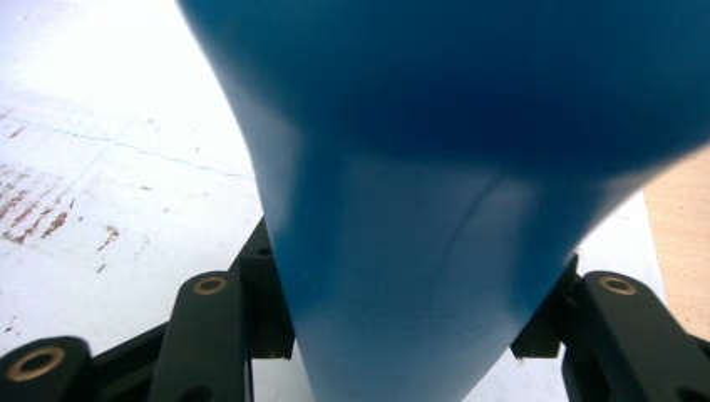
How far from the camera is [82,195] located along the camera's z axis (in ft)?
0.689

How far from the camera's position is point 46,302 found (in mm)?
171

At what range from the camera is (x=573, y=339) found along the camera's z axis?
71 millimetres

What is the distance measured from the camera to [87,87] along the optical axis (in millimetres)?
272

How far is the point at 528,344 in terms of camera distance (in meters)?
0.081

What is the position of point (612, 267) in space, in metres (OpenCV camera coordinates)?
(0.134, 0.035, 0.188)

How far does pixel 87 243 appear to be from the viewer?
0.624 feet

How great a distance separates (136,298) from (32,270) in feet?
0.192

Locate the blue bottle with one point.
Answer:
(436, 168)

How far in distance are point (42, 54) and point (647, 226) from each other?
0.455m

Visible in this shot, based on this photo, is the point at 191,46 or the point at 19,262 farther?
the point at 191,46

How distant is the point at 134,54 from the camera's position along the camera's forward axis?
301mm

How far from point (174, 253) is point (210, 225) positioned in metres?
0.023

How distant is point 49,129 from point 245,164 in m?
0.141

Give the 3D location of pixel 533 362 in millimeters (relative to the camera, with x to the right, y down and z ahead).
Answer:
(78, 71, 158)

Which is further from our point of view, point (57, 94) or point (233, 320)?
point (57, 94)

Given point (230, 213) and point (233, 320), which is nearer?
point (233, 320)

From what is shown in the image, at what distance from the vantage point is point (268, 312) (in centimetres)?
7.9
